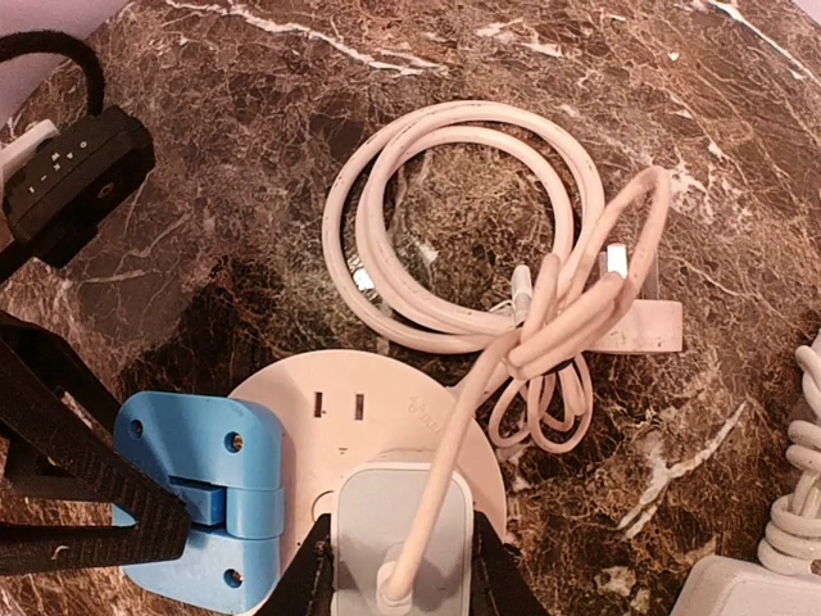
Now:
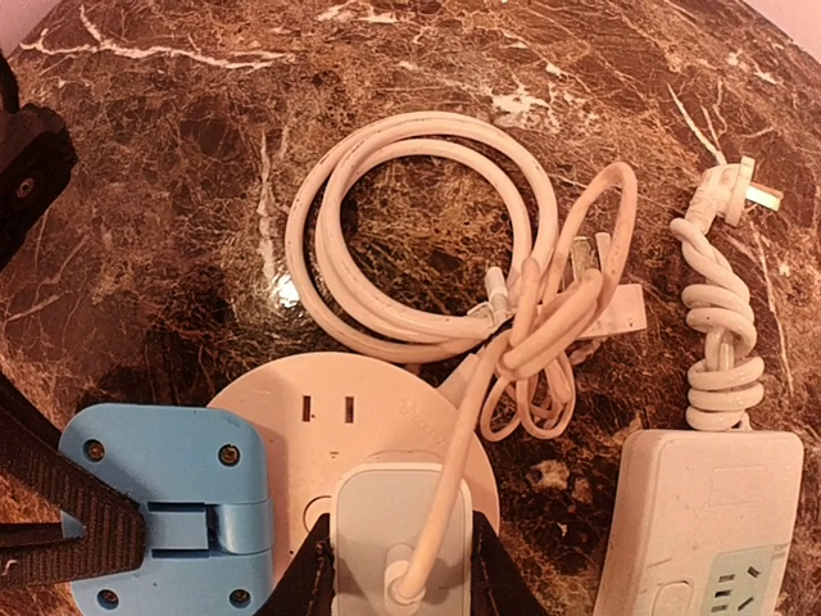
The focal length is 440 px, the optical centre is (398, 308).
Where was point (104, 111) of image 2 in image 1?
[227, 81]
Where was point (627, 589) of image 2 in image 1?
out of view
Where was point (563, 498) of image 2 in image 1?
[622, 604]
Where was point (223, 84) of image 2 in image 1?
[365, 82]
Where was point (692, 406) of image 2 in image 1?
[767, 541]
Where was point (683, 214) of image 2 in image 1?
[809, 341]
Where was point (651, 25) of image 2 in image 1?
[811, 117]
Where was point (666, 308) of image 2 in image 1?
[770, 436]
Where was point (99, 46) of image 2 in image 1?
[230, 10]
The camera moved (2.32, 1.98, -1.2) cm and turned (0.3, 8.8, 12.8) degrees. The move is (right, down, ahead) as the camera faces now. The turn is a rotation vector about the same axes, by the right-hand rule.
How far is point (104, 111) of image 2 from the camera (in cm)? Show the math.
Match in image 1: (227, 81)
Lens distortion: too large to triangulate
Estimated depth ≈ 19.9 cm
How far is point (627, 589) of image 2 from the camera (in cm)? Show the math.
Match in image 1: out of view, so can't triangulate
Estimated depth ≈ 11.4 cm
